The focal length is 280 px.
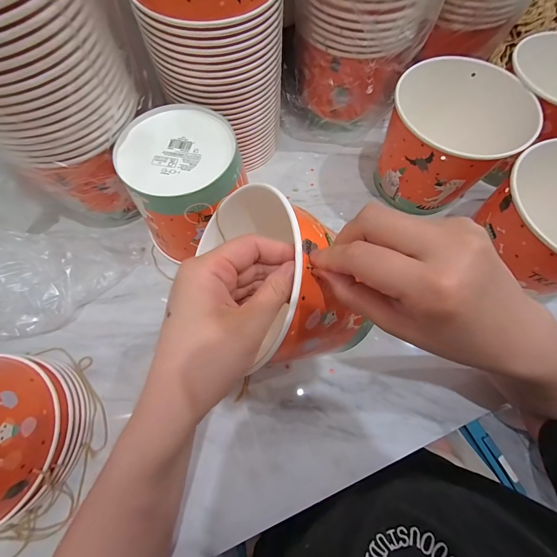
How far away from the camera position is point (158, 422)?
156mm

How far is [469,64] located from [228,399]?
520mm

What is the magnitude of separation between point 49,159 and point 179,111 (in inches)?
5.65

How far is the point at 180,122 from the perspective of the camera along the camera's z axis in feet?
1.040

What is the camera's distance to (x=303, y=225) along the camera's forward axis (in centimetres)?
24.6

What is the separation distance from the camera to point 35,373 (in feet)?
0.956

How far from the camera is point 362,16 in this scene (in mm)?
311

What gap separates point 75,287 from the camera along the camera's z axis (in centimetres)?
36.0

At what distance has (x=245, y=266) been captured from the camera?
0.612ft

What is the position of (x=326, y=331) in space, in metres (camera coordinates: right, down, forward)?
(0.039, 0.043, 0.228)

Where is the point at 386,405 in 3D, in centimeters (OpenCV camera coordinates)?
(12.8, 15.0, 33.9)

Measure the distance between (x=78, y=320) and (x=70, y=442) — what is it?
14.3 centimetres

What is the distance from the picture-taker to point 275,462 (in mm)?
320

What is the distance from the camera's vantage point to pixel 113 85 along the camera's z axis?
0.887 ft

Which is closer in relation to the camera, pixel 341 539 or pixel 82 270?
pixel 341 539

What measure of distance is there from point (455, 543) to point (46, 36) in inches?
19.52

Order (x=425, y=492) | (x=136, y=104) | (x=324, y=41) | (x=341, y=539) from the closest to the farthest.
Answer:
1. (x=341, y=539)
2. (x=425, y=492)
3. (x=136, y=104)
4. (x=324, y=41)

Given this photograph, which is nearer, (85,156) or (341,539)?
(341,539)

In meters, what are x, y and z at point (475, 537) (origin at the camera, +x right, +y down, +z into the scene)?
(0.148, 0.195, 0.219)

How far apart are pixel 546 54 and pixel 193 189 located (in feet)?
1.842

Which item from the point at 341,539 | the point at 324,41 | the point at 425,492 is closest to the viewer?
the point at 341,539

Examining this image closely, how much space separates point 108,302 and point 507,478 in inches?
31.20

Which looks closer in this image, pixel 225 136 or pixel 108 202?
pixel 225 136
